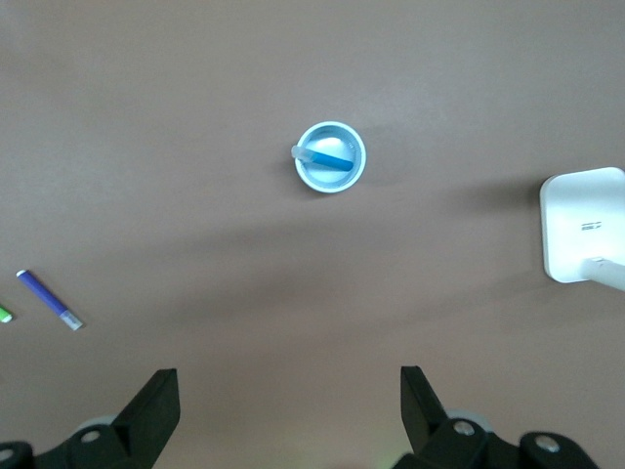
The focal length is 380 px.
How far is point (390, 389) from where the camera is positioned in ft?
2.115

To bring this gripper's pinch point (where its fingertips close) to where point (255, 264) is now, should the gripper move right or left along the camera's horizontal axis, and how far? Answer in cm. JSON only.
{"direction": "left", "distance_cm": 8.5}

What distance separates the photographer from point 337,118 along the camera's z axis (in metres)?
0.565

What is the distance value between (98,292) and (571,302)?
780 mm

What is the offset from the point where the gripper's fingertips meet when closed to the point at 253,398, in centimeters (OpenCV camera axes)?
(-9.7, 22.4, 49.5)

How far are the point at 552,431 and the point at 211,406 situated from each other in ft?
1.952

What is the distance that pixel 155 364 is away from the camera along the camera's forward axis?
0.655 meters

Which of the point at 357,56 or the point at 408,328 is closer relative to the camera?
the point at 357,56

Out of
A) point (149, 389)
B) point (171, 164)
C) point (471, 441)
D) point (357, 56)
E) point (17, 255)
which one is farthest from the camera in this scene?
point (17, 255)

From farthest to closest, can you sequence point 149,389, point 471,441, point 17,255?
point 17,255 → point 149,389 → point 471,441

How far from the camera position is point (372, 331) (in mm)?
626

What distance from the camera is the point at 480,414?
0.647m

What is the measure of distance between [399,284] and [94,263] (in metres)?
0.505

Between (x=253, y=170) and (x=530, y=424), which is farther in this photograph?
(x=530, y=424)

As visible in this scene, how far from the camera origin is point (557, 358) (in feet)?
2.039

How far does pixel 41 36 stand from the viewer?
22.02 inches

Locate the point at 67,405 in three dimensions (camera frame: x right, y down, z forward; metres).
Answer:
(-0.447, 0.308, 0.678)

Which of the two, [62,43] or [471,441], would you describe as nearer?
[471,441]

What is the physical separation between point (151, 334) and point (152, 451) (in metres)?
0.573

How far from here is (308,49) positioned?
548mm

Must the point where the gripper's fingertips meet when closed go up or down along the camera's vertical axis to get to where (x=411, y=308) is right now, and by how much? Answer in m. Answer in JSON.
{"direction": "down", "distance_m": 0.058}

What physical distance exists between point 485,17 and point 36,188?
0.733 meters

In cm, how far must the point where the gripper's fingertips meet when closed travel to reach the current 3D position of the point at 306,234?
44.1

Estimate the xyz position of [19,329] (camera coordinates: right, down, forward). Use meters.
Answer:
(-0.516, 0.163, 0.652)

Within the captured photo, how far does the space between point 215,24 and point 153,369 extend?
22.41 inches

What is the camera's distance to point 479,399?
2.104 ft

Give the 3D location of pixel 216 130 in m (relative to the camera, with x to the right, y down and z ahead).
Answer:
(-0.150, -0.161, 0.575)
